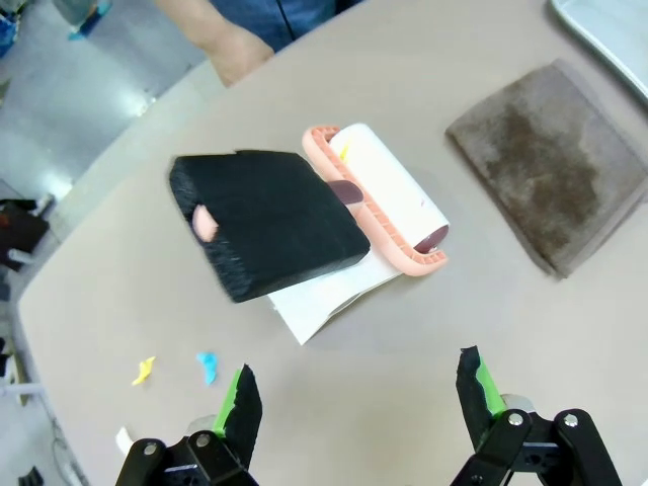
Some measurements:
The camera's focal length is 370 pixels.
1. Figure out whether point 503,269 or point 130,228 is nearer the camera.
Point 503,269.
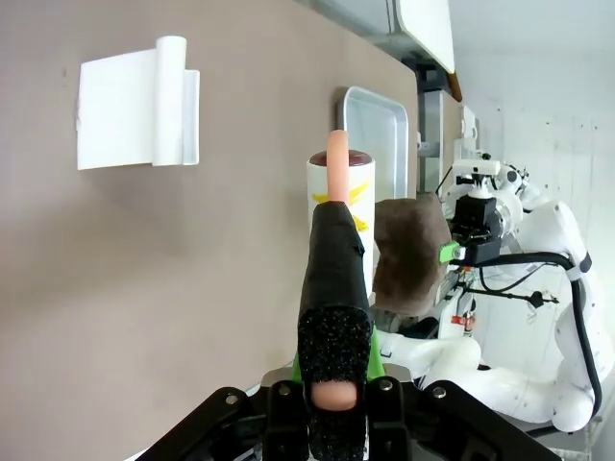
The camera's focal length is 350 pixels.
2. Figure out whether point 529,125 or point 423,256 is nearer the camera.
Point 423,256.
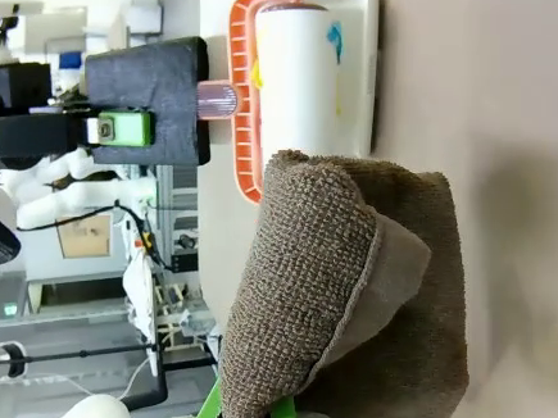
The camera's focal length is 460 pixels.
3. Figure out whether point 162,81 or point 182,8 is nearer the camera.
Point 162,81.
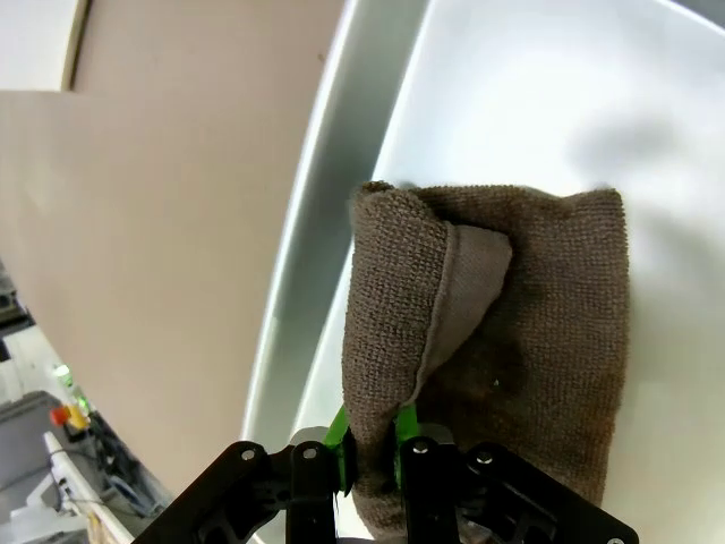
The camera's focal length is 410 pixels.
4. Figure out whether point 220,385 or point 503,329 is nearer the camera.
Point 503,329.
